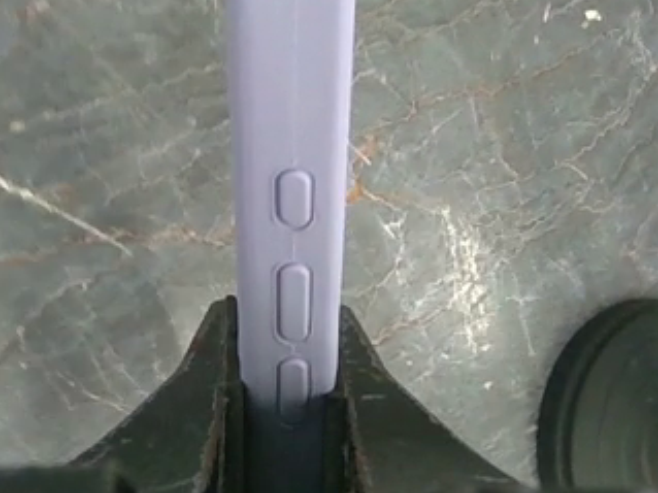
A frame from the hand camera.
1. Say the depth of pixel [302, 376].
9.7 centimetres, roughly.
2. Say the depth of pixel [81, 283].
24.0 centimetres, roughly.
3. Say the depth of pixel [102, 318].
24.3 centimetres, roughly.
